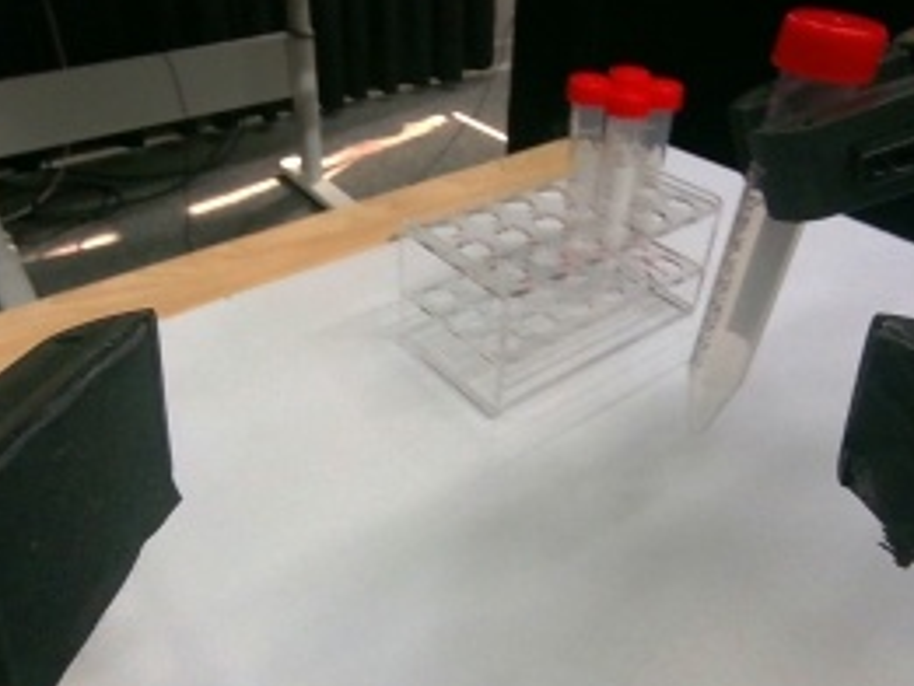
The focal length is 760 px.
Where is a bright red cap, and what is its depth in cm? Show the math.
Location: (828, 43)
Edge pixels: (779, 36), (882, 57)
Size in pixels = √((882 - 779)² + (57 - 36)²) = 105 px
Real size ≈ 2.2 cm
Depth = focal length × real size / size in pixels = 760 × 2.2 / 105 = 15.9 cm
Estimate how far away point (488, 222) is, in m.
0.38
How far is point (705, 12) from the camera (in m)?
1.28
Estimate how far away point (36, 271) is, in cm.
163.5
